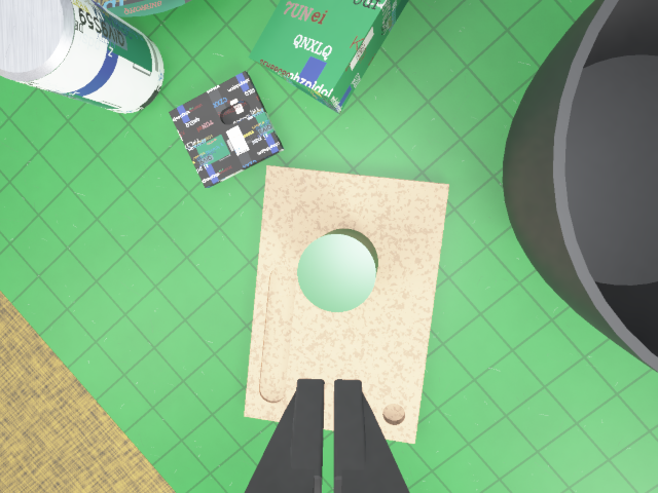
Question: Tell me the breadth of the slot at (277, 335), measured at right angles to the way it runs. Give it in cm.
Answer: around 2.2 cm

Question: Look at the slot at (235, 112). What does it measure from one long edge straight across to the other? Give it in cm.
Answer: around 1.3 cm

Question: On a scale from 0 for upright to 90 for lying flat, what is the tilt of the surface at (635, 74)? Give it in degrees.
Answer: around 90 deg

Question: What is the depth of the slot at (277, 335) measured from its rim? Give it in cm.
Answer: around 0.3 cm

